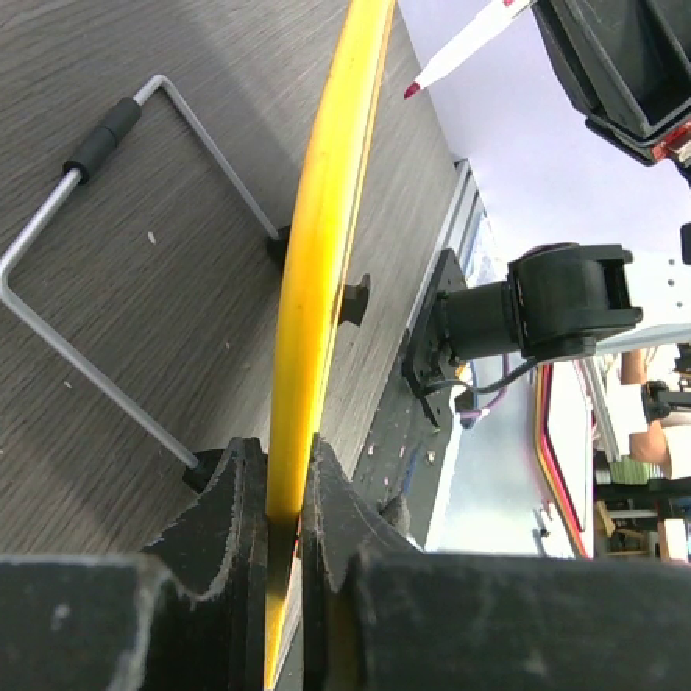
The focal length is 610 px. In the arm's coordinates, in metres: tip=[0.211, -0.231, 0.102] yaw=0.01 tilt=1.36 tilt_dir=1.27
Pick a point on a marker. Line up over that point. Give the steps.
Marker: at (490, 22)
Where the gripper would land: (50, 486)
Offset right in the image ≈ 0.062 m
Offset up in the image ≈ 0.163 m
Image right, in the arm's axes = (cos(yaw), sin(yaw)) = (cos(0.01), sin(0.01)) = (1.000, 0.010)
Image up, in the arm's axes = (-sin(yaw), cos(yaw)) = (-0.010, 1.000)
Move = offset right · image right + offset up · image up = 0.062 · (1.000, 0.010) + 0.163 · (-0.010, 1.000) = (0.060, 0.164) m
New position = tip + move = (0.211, -0.231) + (0.060, 0.164) = (0.271, -0.067) m
Distance to move = √(0.060² + 0.164²) = 0.175 m
Lined up already (within 0.02 m)? 0.175 ≥ 0.02, so no
